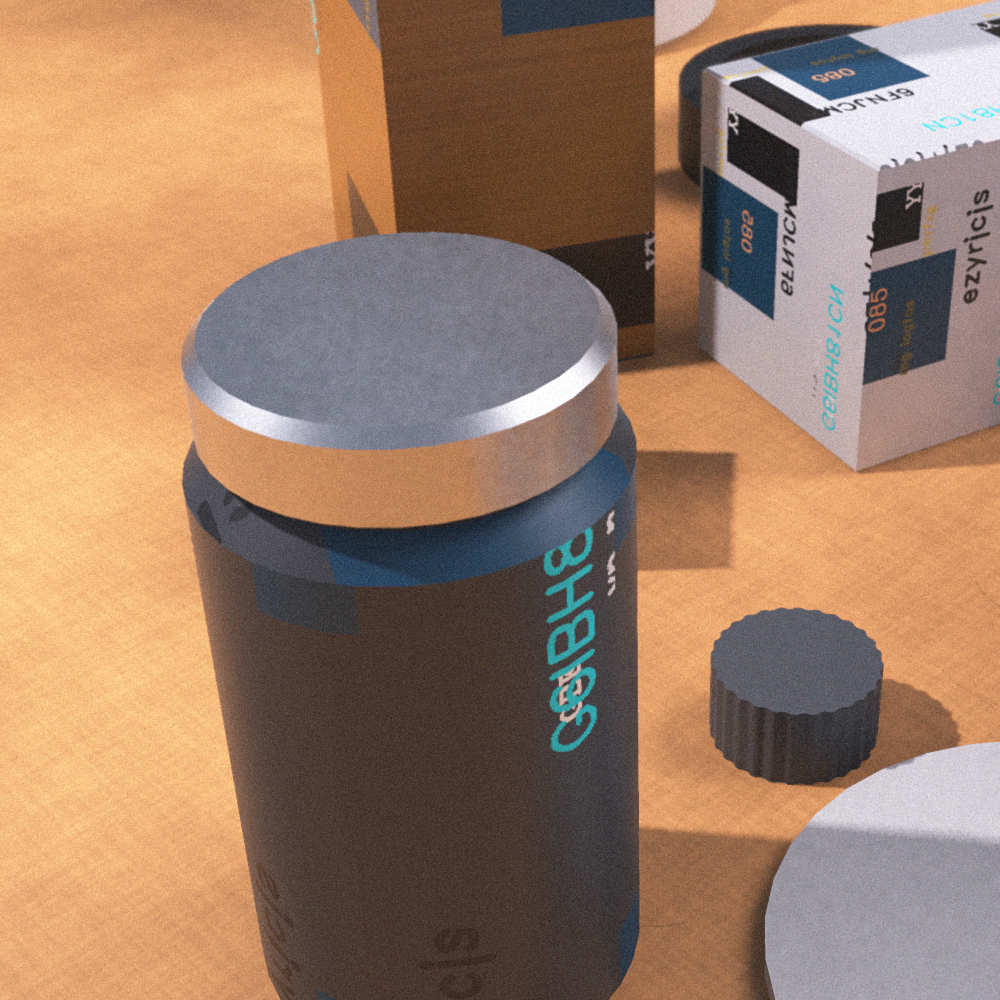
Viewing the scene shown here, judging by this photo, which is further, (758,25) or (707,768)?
(758,25)

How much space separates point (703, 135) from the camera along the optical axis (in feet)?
1.40

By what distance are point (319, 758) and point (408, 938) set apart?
33 mm

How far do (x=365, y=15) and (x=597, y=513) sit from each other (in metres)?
0.21

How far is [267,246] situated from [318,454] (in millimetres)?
318

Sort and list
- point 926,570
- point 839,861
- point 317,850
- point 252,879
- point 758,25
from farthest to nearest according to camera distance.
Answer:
1. point 758,25
2. point 926,570
3. point 839,861
4. point 252,879
5. point 317,850

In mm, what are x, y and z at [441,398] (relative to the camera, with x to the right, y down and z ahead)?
(-7, -12, 216)

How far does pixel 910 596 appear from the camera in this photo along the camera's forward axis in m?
0.37

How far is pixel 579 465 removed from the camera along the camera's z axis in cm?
22.5

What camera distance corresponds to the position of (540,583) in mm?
225

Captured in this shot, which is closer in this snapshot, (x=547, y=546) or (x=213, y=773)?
(x=547, y=546)

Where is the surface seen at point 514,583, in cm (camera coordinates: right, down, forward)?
(0.2, 1.0, 22.2)

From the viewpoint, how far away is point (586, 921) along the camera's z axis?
26.3 centimetres

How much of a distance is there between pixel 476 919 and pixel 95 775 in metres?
0.11

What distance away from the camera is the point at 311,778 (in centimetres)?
24.1

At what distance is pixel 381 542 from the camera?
22.0 centimetres

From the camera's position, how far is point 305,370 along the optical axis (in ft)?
0.73

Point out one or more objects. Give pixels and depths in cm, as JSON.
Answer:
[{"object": "cap", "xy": [795, 695], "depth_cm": 31.9}]
